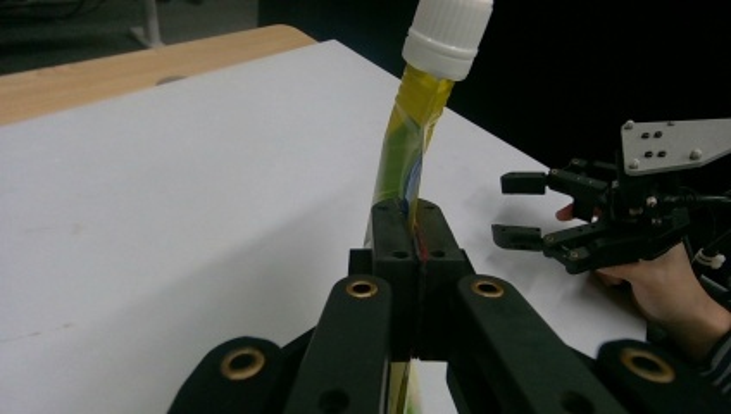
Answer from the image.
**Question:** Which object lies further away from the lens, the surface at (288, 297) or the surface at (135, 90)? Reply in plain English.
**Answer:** As for the surface at (288, 297) and the surface at (135, 90), the farther away is the surface at (135, 90).

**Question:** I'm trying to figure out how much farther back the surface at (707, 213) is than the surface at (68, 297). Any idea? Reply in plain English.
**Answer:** The additional distance from the camera to the surface at (707, 213), beyond the surface at (68, 297), is 52 millimeters.

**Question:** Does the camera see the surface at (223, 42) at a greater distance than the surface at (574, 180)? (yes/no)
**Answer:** yes

